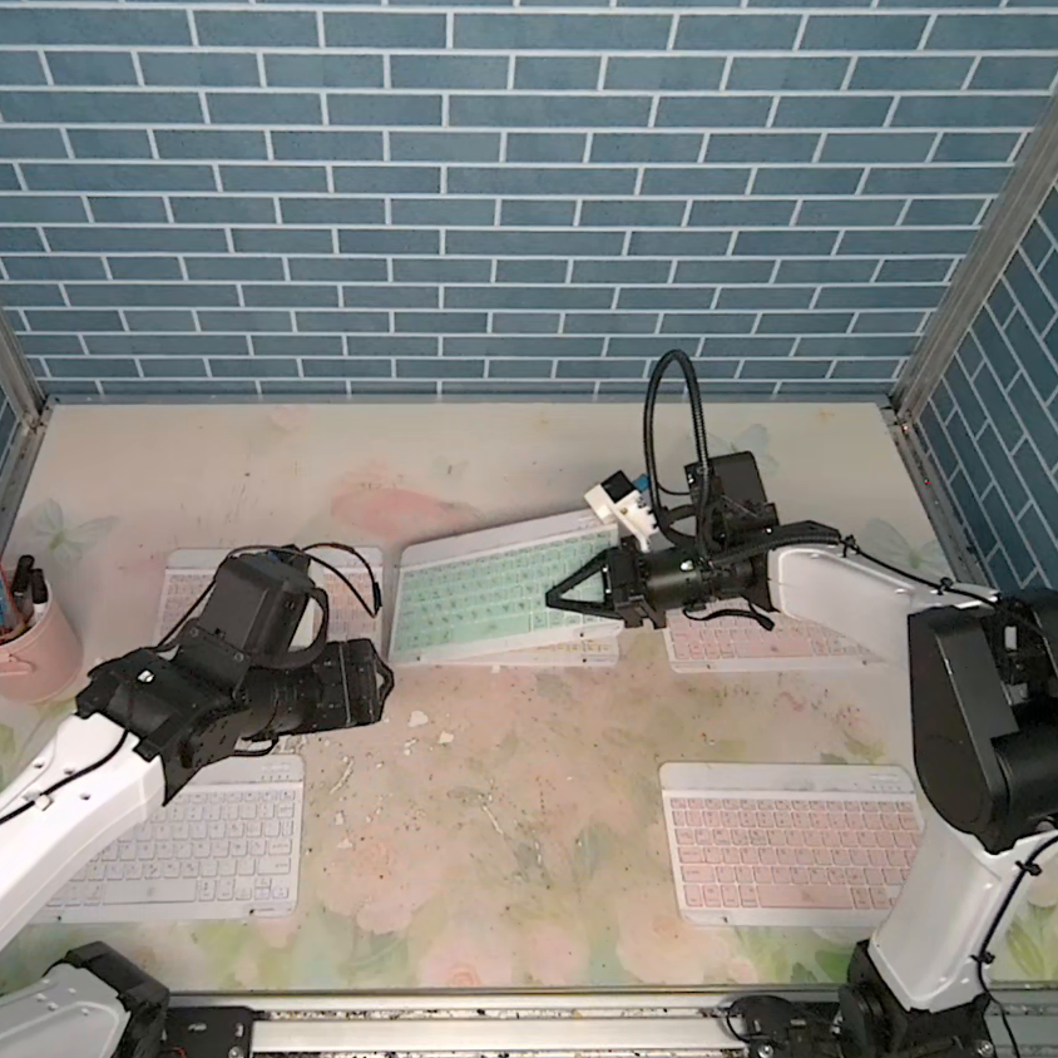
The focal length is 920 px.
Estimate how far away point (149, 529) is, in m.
1.104
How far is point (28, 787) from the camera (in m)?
0.494
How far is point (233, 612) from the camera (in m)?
0.604
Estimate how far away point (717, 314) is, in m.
1.173
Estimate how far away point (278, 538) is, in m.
1.093
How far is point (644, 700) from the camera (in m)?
0.965
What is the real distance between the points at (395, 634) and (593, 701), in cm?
21.8
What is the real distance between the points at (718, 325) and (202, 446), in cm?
68.0
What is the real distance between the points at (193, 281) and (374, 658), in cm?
60.4
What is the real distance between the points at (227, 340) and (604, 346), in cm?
49.3
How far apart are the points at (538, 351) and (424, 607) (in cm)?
41.6
